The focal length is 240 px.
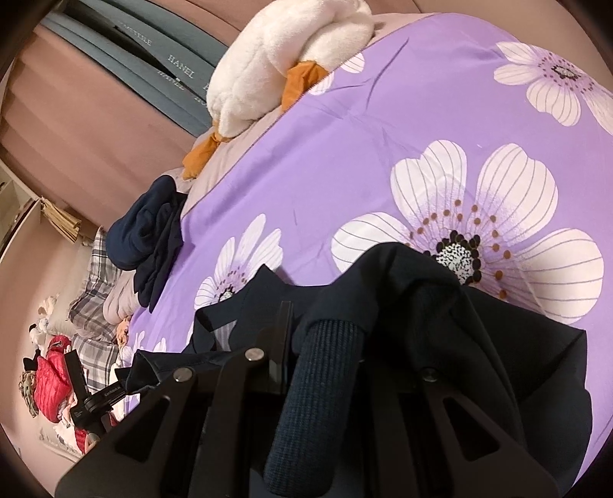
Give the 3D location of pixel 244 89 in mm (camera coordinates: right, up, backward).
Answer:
(-136, 350, -407)

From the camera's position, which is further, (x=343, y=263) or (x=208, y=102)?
(x=208, y=102)

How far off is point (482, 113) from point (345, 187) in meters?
0.186

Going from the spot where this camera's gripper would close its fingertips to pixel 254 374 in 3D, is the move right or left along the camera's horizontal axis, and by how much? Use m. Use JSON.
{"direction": "left", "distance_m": 0.020}

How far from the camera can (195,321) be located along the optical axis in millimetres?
305

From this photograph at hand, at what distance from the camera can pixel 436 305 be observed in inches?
3.33

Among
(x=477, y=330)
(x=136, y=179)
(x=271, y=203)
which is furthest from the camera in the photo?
(x=136, y=179)

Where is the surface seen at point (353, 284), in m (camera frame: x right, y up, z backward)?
(0.017, -0.012, -0.085)

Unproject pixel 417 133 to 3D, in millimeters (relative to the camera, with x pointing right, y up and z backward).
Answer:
(122, 130, -217)

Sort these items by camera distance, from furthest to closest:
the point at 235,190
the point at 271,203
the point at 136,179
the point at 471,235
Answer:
the point at 136,179 > the point at 235,190 > the point at 271,203 > the point at 471,235

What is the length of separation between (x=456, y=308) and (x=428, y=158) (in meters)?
0.169

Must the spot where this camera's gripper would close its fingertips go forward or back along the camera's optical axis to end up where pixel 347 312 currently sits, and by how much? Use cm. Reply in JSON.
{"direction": "back", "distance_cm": 5.3}

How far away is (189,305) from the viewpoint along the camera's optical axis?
39.9cm

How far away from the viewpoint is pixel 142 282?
1.769ft

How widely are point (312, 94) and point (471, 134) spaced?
0.278 metres

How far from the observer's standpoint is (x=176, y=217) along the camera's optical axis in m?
0.523

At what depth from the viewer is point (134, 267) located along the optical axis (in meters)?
0.555

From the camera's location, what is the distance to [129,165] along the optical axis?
99.9cm

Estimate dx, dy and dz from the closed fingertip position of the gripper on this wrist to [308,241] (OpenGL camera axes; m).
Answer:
(0.000, 0.047, -0.128)

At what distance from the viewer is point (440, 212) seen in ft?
0.542

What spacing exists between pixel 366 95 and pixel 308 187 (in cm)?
18.5

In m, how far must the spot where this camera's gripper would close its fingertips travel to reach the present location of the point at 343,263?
0.092

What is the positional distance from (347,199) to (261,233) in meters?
0.145

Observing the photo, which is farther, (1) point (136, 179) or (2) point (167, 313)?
(1) point (136, 179)

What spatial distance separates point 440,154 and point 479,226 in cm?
9.0

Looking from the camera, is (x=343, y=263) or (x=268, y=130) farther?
(x=268, y=130)

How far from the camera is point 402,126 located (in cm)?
23.9
